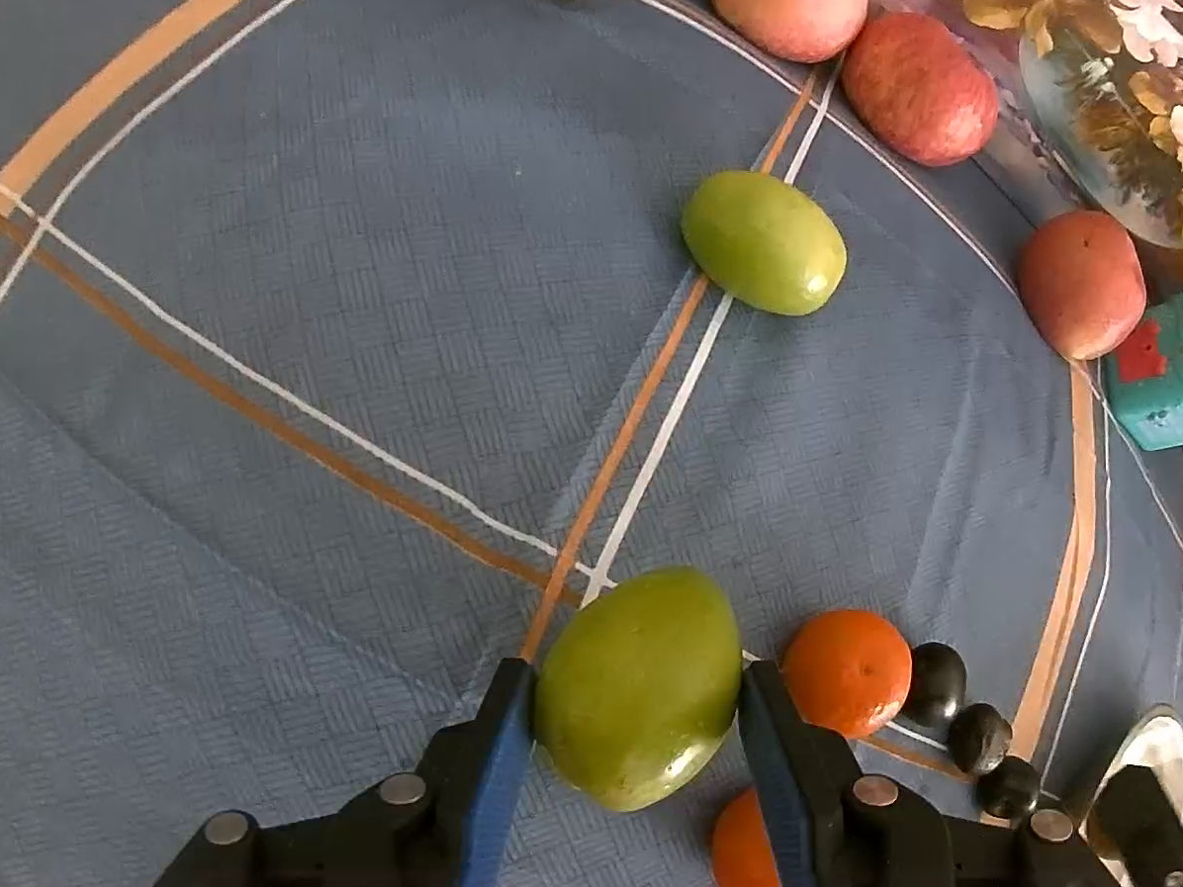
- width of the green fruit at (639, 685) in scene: 4.2 cm.
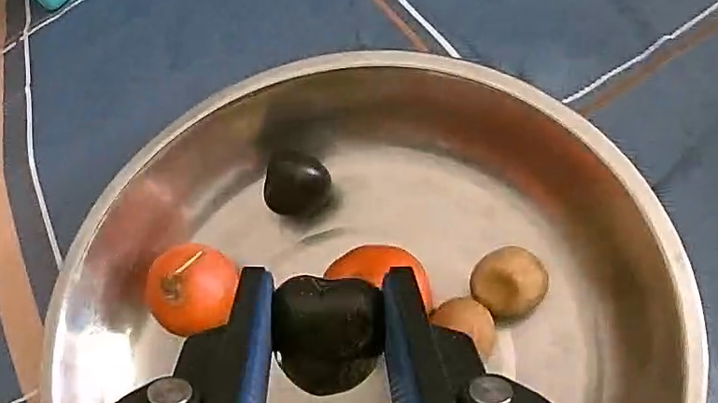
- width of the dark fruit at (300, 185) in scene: 2.6 cm.
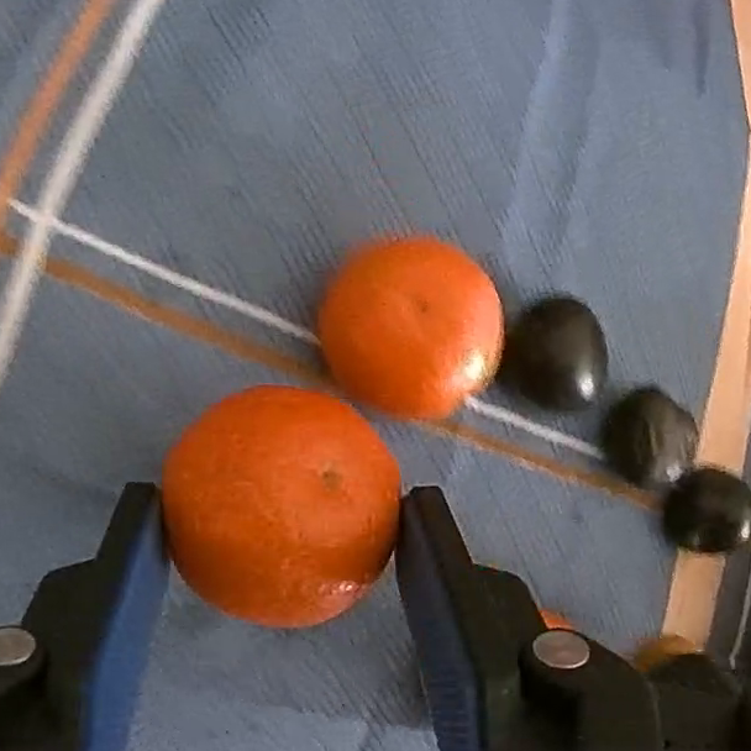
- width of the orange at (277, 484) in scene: 3.5 cm.
